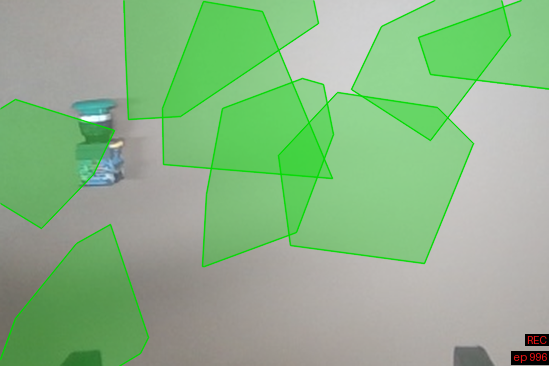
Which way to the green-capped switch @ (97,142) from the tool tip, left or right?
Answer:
Left
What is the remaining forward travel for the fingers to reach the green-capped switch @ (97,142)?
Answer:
15.3 in
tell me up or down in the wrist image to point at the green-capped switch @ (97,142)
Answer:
Up
